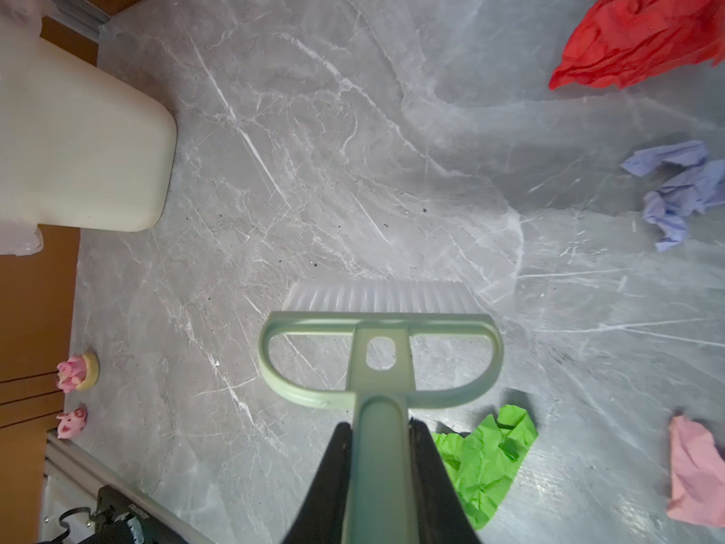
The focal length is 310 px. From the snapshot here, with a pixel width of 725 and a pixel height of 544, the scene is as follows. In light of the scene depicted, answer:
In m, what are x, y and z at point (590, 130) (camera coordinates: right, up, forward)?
(0.167, 0.096, 0.209)

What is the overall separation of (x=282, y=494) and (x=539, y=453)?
262 millimetres

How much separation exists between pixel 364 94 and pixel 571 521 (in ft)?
1.223

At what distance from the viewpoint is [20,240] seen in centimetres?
36.8

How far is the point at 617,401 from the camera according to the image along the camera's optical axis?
0.650ft

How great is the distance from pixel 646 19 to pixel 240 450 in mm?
503

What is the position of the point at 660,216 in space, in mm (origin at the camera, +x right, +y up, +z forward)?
(189, 33, 180)

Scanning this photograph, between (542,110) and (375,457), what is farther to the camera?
(542,110)

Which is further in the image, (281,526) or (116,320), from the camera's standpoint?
(116,320)

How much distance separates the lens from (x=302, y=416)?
32.7cm

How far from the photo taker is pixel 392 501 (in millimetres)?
65

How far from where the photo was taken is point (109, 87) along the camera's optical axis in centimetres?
37.9

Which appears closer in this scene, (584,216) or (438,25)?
(584,216)

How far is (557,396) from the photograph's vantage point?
0.215 m

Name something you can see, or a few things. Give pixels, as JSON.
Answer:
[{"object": "matching brush", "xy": [380, 348]}]

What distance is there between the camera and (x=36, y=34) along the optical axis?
1.035ft

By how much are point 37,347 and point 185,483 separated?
1.364 feet

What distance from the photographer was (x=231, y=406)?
0.380 metres
